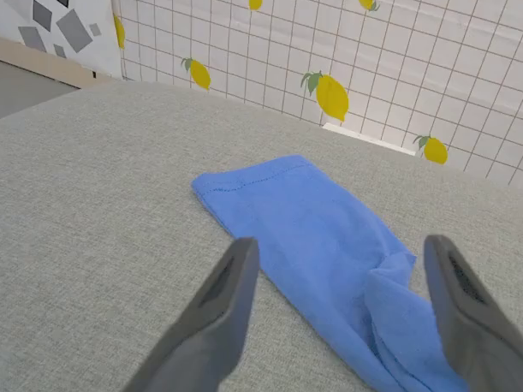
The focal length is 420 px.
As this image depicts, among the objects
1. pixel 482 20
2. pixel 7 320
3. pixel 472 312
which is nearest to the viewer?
pixel 472 312

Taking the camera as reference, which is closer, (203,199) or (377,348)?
(377,348)

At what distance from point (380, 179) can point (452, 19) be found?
58.0 centimetres

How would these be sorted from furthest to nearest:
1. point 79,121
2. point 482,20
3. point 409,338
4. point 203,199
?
point 482,20, point 79,121, point 203,199, point 409,338

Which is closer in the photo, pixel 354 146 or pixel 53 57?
pixel 354 146

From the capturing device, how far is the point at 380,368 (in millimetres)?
193

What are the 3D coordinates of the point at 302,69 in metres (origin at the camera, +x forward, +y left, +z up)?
(0.959, -0.092, 0.286)

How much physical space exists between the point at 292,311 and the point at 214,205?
100mm

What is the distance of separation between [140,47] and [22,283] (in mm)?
1006

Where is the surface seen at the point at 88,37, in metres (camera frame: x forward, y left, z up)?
(1.190, 0.449, 0.417)

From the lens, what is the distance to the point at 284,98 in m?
1.02

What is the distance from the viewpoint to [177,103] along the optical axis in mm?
466

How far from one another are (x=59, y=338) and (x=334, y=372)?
132 millimetres

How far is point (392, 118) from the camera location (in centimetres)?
91.5

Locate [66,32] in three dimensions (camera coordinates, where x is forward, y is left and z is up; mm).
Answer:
(1217, 516, 435)

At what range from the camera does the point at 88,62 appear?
123.9cm

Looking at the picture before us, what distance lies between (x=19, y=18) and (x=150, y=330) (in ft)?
4.39

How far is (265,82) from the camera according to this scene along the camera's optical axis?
101.7cm

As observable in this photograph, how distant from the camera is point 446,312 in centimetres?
8.9

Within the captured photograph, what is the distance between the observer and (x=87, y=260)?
0.25 m

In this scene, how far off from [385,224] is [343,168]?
0.284 ft

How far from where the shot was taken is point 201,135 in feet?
1.30

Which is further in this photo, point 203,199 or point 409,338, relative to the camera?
point 203,199
